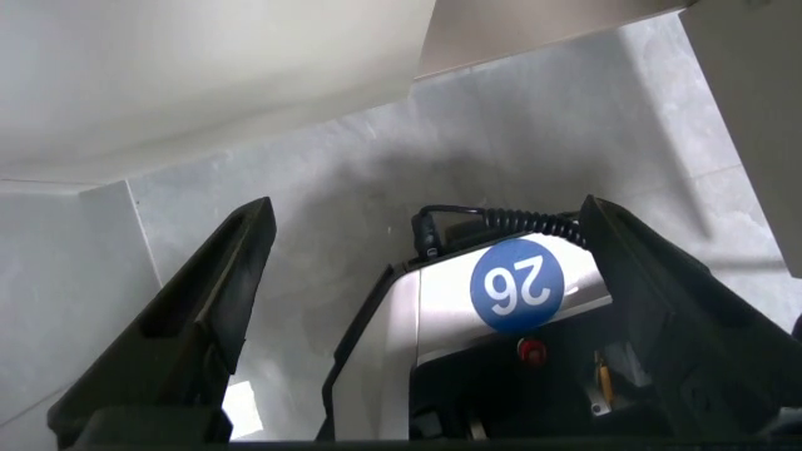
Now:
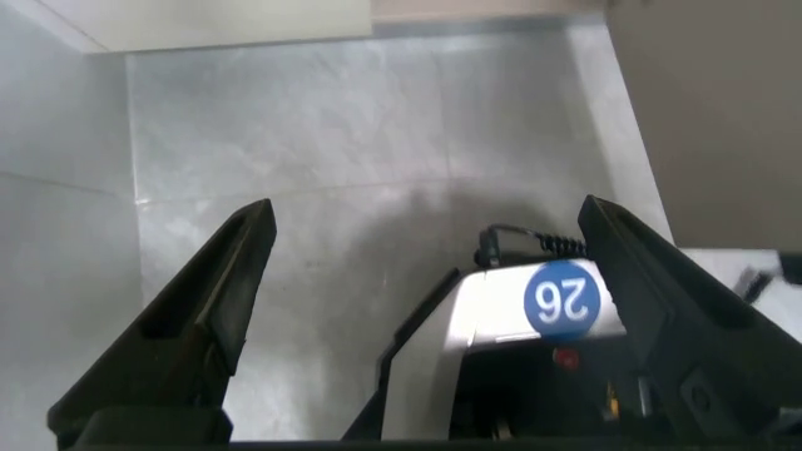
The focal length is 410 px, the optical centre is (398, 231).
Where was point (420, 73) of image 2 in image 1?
[459, 115]
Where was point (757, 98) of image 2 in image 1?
out of view
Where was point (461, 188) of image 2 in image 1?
hidden
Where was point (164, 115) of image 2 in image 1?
[179, 225]
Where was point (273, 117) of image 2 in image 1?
[302, 201]
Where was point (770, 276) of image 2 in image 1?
out of view
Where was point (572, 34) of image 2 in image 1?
[628, 29]
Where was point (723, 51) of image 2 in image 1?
out of view
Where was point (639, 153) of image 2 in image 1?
[720, 155]
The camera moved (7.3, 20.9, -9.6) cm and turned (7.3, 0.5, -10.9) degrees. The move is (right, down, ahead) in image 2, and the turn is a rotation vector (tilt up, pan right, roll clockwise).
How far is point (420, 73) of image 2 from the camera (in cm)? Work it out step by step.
Same point in image 1: (459, 115)
Lens distortion: small
Corrected for the turn = (459, 115) rotated by (-7.3, -0.5, 10.9) degrees = (469, 182)
Parallax in y = 182 - 73 = 109 px
Pixels from centre = 182 - 231 = -49 px
Depth = (focal length * move down - pixels from centre * move ahead) / parallax = (410 * 20.9 - (-49) * (-9.6)) / 109 = (8569 - 470.4) / 109 = 8098.6 / 109 = 74.3 cm
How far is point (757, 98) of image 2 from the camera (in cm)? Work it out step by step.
Same point in image 1: out of view, so can't triangulate
Depth ~ 47.2 cm
